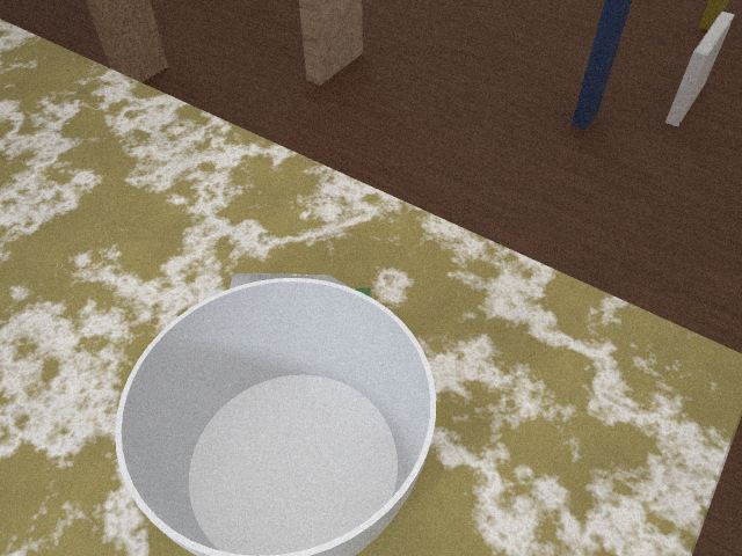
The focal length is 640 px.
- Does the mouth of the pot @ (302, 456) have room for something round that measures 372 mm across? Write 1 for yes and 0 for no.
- 0
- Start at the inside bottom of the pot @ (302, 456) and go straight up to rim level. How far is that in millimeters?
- around 98 mm
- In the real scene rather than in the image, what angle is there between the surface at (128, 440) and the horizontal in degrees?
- around 85 degrees
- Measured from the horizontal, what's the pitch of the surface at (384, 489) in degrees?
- around 0 degrees
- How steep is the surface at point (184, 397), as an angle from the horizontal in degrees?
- around 77 degrees
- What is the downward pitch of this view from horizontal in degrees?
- around 49 degrees
